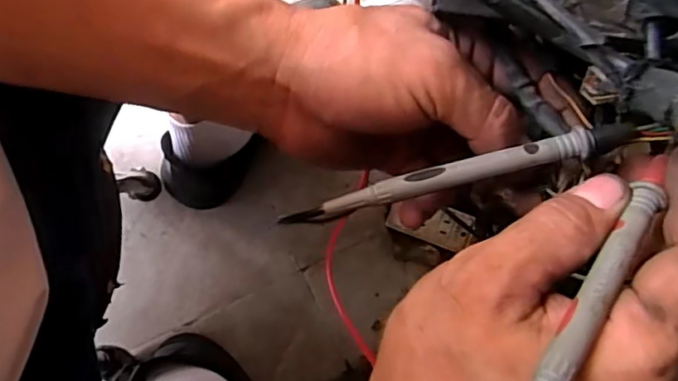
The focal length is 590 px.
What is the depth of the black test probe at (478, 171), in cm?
24.1
